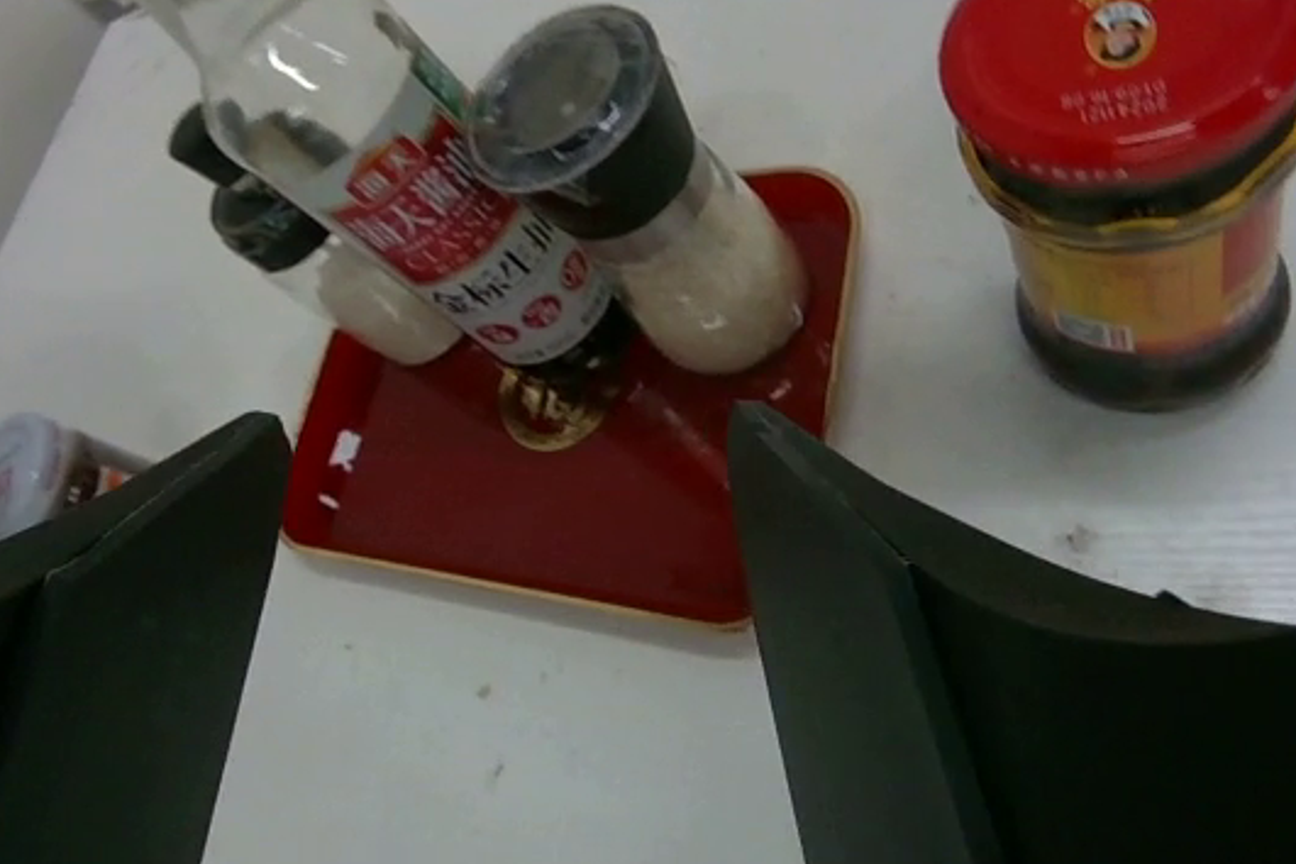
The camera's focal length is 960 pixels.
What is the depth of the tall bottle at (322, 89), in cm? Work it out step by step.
Real size ≈ 6.0 cm
Edge pixels: (242, 162), (400, 20)
Apparent size = √((400 − 242)² + (162 − 20)²) = 212 px
Depth = focal length × real size ÷ apparent size = 960 × 6.0 ÷ 212 = 27.2 cm
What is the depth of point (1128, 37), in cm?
18.2
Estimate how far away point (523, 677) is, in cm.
33.6
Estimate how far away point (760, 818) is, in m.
0.275
